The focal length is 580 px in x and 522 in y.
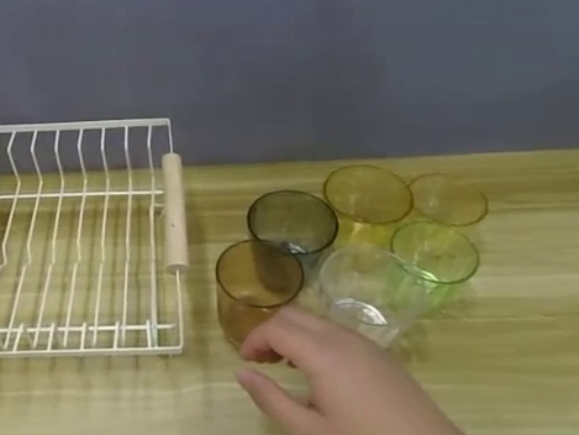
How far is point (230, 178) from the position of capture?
718 millimetres

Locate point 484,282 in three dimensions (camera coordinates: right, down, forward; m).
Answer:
(0.183, 0.066, 0.647)

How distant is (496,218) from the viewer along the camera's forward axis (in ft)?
2.396

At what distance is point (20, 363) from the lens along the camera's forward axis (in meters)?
0.523

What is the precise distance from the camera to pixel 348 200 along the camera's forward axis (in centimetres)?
66.0

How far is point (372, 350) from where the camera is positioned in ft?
1.297

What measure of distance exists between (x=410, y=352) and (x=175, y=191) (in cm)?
26.8

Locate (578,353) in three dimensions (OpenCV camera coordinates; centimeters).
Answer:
(23.6, 12.3, 59.3)

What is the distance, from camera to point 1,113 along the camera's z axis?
0.586 m

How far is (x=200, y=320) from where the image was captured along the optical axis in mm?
584

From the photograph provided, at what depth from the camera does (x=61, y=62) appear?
59.4 centimetres

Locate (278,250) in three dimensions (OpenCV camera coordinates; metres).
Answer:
(-0.012, 0.033, 0.545)

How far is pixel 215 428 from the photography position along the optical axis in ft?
1.702
